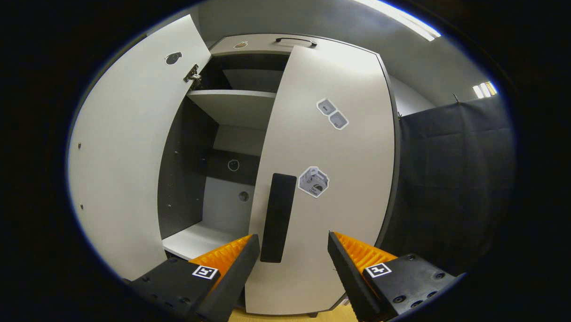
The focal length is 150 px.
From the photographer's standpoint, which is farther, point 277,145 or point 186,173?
point 186,173

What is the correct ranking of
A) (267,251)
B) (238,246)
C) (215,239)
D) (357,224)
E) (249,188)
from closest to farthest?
(238,246), (267,251), (357,224), (215,239), (249,188)

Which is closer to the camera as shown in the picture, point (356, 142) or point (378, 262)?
point (378, 262)

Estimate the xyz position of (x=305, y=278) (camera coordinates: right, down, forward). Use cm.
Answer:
(3.7, 26.0, 20.6)

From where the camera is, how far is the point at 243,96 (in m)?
0.303

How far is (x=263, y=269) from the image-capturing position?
20.8 centimetres

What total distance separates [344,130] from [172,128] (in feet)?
1.220

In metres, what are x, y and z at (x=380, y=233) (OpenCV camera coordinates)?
(0.181, 0.155, 0.214)

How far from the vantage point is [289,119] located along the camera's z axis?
242 mm

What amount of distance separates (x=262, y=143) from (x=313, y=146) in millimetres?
308

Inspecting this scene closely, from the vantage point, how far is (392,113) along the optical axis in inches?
10.00

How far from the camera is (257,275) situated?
20.7 cm

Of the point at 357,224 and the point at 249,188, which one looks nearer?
the point at 357,224

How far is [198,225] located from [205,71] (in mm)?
557

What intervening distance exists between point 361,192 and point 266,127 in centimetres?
38.3

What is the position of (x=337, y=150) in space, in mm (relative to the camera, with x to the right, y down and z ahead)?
(85, -21, 236)

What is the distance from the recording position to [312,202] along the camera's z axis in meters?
0.223

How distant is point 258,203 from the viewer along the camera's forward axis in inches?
8.77

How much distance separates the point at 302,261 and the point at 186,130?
440 millimetres

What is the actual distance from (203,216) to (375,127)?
0.618 metres

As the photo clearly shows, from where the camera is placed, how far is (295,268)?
0.683ft

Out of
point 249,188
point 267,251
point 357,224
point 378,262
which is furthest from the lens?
point 249,188

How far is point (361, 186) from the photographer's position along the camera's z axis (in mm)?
228
